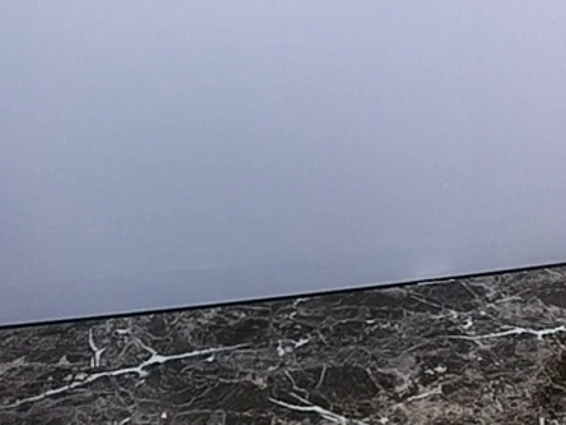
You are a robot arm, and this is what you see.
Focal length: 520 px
Q: Depth reading at the spot at (103, 390)?
A: 18.8 in.
Q: Taking depth into account, what's the distance between the spot at (317, 198) and the spot at (70, 246)?
A: 12.0 in.
Q: From the camera, how far is the spot at (415, 97)?
A: 24.7 in.
Q: Tell me: the spot at (317, 198) or the spot at (279, 374), which is nearer the camera?
A: The spot at (279, 374).
Q: I need the actual distance from the spot at (415, 97) to the spot at (103, 390), not the on-screen one.
A: 19.4 in.
Q: need distance the spot at (279, 374) to the spot at (143, 114)
A: 12.3 in.
Q: The spot at (70, 246) — depth?
A: 22.7 in.
Q: what is distance of the spot at (143, 114) to the camera
A: 21.5 in.
